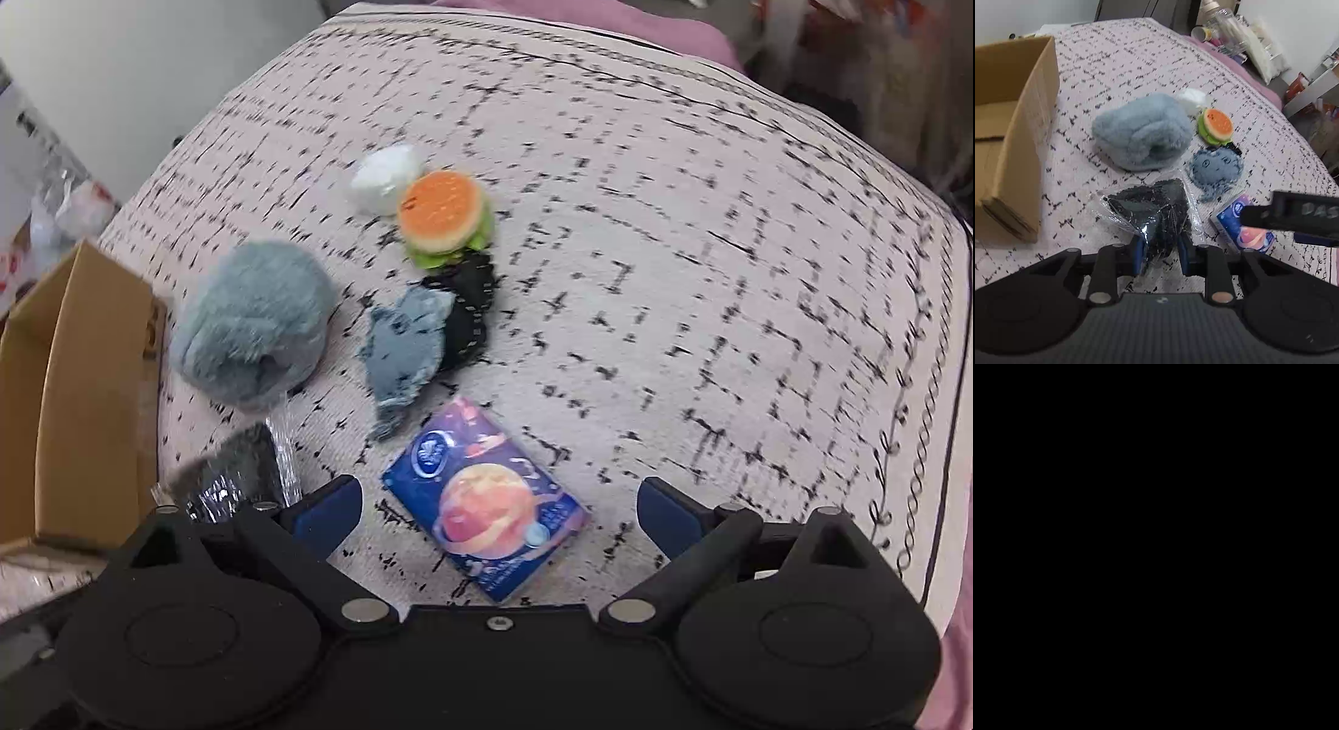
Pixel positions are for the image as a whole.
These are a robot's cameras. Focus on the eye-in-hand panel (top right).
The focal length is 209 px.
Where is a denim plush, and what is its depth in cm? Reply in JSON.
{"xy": [1215, 168], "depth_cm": 22.4}
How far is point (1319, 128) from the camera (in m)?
0.611
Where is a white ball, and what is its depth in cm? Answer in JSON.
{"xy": [1192, 98], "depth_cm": 28.0}
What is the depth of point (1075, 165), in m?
0.204
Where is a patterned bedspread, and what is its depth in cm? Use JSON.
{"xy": [1135, 56], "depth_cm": 32.9}
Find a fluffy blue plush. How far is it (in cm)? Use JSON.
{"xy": [1141, 131], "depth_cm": 17.1}
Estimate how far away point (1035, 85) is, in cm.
12.9
